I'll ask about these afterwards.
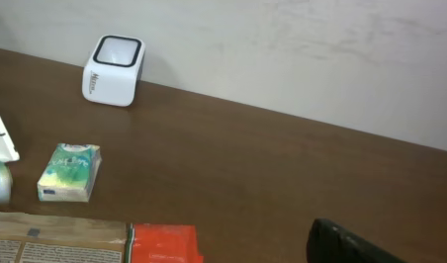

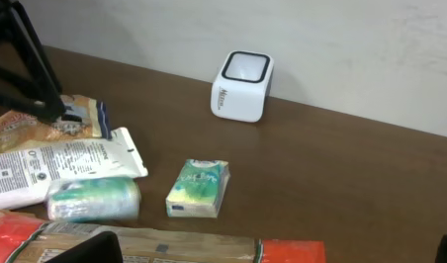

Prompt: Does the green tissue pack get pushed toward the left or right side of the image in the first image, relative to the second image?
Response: left

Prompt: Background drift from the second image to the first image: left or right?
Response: left

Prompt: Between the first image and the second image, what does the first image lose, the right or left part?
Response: left

